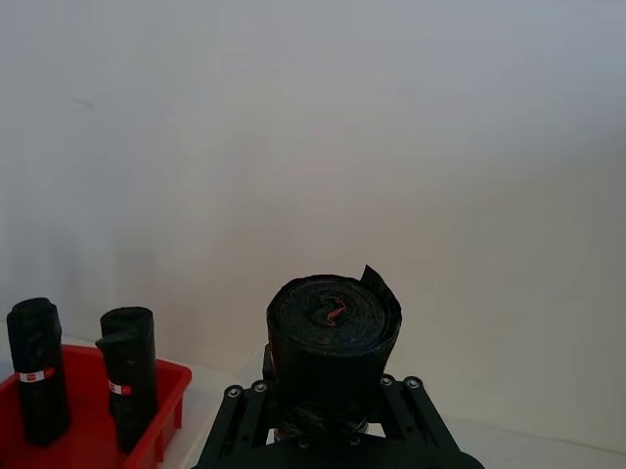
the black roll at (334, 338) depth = 4.5 inches
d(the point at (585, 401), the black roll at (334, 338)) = 20.4 inches
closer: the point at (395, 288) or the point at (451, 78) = the point at (451, 78)
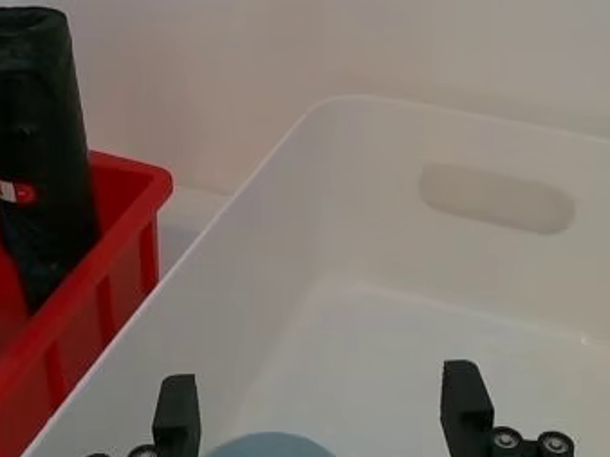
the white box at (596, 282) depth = 14.0 inches
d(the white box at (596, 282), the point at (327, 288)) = 5.4 inches
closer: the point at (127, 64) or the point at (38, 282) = the point at (38, 282)
